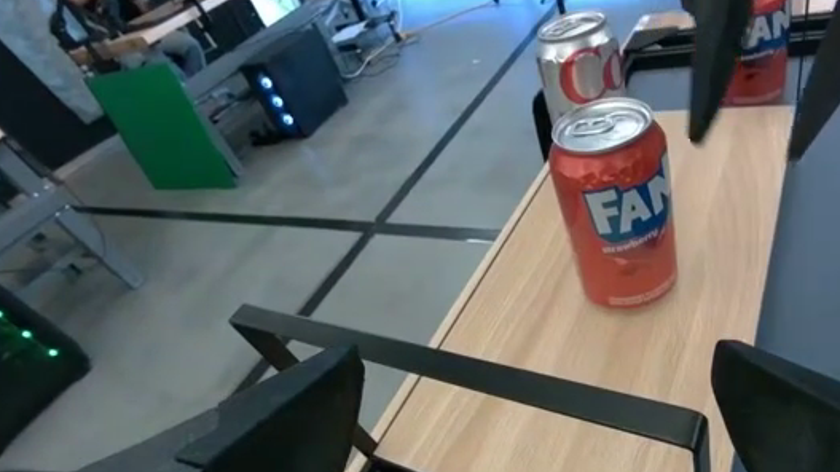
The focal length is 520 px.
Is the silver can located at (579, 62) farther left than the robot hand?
No.
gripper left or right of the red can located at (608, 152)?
Left.
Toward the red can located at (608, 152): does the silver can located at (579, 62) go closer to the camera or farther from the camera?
Closer.
